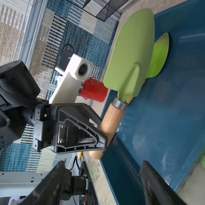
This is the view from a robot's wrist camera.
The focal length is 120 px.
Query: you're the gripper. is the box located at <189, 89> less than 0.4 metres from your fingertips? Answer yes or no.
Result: yes
